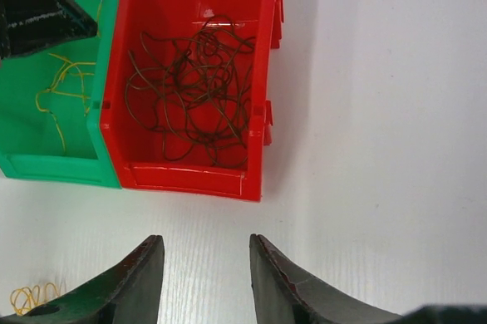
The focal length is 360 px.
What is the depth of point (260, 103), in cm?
24.0
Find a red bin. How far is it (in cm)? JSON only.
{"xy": [164, 18], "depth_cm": 31.8}
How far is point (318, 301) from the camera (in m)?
0.079
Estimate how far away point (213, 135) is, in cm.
31.9
